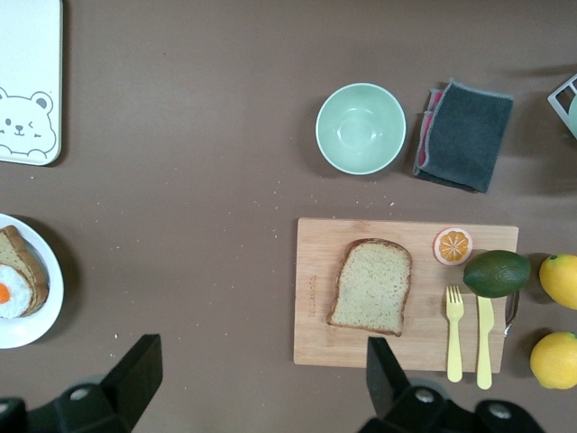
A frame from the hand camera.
Measured from the camera, the knife at x=485, y=339 is 21.1in away.
Measured from the camera, the white plate at x=41, y=325 is 22.0in away.
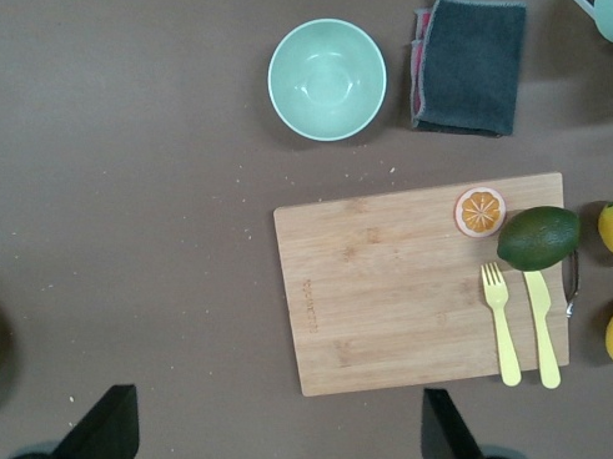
Measured from the camera, pixel x=126, y=324 is 24.0in away.
Measured from the camera, the cutting board at x=421, y=286 is 22.2in away.
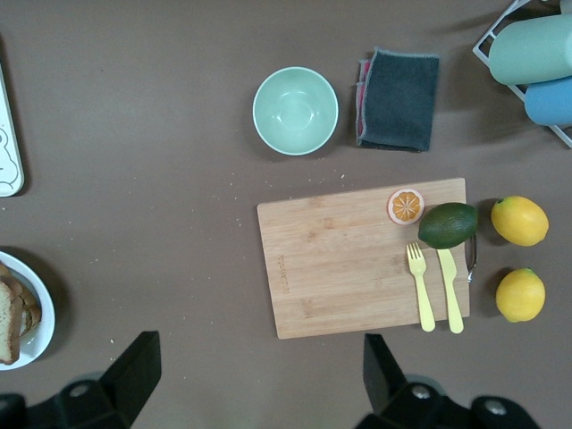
Measured from the camera, pixel x=316, y=94 is 19.7in away.
Measured from the camera, the cutting board at x=363, y=254 is 22.1in away.
